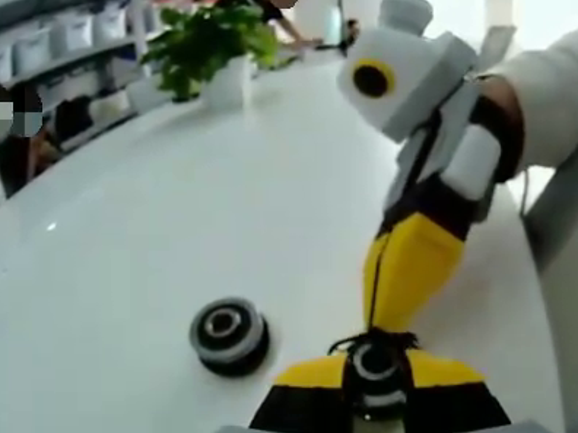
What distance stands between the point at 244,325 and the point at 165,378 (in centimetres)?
6.1

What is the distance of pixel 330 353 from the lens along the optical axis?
144mm

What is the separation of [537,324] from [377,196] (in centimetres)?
17.5

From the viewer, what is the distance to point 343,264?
0.657 ft

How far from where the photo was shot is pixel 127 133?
0.845m

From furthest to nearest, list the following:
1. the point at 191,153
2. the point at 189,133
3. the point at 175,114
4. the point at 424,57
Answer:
the point at 175,114, the point at 189,133, the point at 191,153, the point at 424,57

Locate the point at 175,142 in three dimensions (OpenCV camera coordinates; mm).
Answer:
(-232, -142, 581)

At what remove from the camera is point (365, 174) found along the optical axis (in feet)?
1.003

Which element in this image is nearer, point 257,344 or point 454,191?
point 454,191

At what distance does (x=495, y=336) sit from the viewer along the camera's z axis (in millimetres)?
125

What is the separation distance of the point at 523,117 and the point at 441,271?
121mm

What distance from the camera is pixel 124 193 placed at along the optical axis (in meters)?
0.406

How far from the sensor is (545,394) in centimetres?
8.8

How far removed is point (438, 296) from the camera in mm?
160

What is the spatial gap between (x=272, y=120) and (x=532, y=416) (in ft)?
1.884

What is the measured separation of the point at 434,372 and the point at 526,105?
16.7 centimetres

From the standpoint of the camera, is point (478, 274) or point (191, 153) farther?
point (191, 153)

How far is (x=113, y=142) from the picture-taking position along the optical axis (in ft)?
2.624

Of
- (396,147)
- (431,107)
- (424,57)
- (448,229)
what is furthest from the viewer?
(396,147)

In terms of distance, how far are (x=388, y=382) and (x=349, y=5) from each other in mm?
5435

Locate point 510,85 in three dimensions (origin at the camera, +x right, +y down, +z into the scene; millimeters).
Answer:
(133, -84, 144)

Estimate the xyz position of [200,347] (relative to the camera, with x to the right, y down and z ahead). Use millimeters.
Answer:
(-48, 65, 143)

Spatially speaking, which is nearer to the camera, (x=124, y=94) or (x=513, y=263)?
(x=513, y=263)
